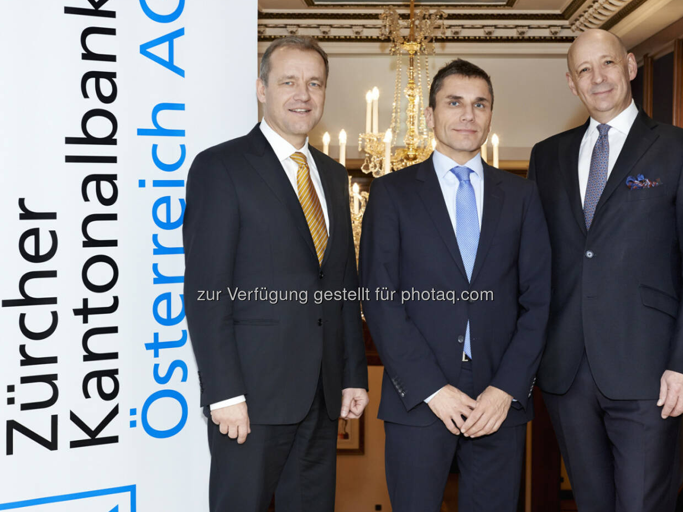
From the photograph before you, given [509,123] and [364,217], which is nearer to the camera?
[364,217]

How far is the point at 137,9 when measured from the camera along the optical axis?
2018 mm

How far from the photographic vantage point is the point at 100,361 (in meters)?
2.03

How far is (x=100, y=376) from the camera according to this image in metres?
2.03

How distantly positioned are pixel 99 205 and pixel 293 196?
2.00ft

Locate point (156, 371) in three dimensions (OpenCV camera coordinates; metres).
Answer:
(-0.59, 0.37, 2.12)

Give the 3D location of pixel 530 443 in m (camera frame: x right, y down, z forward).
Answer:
(1.40, 1.38, 4.84)

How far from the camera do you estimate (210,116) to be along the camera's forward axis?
2147mm

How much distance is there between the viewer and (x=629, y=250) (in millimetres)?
1923

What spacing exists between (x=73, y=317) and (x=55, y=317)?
0.05 metres

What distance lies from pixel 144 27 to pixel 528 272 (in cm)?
139

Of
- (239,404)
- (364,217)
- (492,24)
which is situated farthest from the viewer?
(492,24)

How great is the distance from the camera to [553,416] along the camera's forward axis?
2.10 metres

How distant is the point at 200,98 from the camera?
2.13 meters

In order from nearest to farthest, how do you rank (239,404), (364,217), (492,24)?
(239,404), (364,217), (492,24)

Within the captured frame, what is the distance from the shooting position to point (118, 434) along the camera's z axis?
2.07 m

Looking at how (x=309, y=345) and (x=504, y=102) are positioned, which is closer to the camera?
(x=309, y=345)

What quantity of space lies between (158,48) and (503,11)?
4.59 m

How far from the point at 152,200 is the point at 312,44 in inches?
27.3

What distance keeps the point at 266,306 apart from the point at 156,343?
0.49 meters

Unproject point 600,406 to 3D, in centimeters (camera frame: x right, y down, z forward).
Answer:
(79, 46, 199)

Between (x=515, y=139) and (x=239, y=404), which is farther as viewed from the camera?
(x=515, y=139)

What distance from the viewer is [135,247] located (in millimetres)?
2063
